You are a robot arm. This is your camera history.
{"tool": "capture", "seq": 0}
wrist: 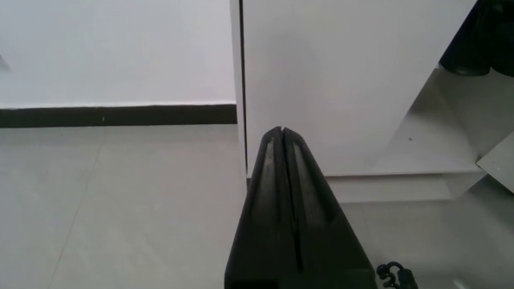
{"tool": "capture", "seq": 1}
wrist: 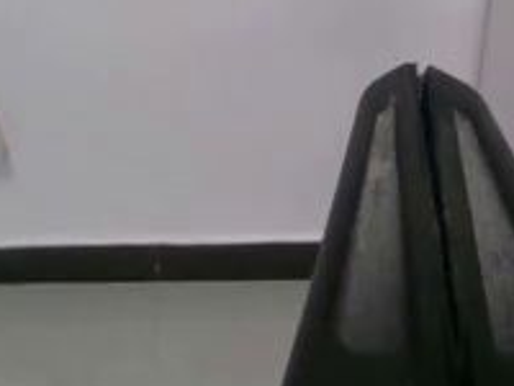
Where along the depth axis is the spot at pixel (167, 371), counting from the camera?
Approximately 1085 millimetres.
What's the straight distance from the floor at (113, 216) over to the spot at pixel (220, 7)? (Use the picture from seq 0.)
517 millimetres or so.
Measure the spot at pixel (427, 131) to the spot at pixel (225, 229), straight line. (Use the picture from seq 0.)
About 504 millimetres, straight-line.
